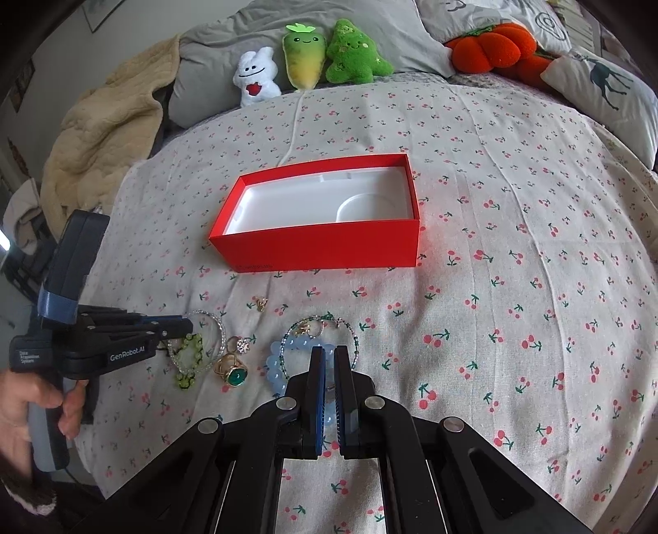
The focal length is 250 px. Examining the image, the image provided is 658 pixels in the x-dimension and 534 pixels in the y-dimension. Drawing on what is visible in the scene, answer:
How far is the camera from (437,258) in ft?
0.665

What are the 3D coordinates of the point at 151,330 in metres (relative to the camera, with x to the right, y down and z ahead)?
(-0.138, 0.032, 0.158)

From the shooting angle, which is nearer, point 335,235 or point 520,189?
point 335,235

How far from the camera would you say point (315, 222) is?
215 mm

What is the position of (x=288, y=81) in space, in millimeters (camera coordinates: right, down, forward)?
(-107, -530, 478)

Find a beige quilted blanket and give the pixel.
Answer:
(103, 136)

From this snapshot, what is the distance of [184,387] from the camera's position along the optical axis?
19.0cm

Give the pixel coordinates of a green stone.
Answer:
(233, 373)

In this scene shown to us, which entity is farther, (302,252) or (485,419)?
(302,252)

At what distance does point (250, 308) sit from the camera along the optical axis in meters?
0.222

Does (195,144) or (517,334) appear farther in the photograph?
(195,144)

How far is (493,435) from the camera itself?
0.118m

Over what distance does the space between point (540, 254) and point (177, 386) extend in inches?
14.12

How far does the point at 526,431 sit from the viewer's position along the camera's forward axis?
11.2 cm

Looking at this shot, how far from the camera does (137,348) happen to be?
0.414ft

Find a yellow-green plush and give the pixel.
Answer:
(303, 58)

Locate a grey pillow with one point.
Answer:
[230,45]

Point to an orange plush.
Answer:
(494, 45)

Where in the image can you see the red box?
[317,247]

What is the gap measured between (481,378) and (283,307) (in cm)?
16.6

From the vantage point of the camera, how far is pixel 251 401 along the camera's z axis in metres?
0.177

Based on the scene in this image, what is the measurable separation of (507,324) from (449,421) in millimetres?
136

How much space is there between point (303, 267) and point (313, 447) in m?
0.179
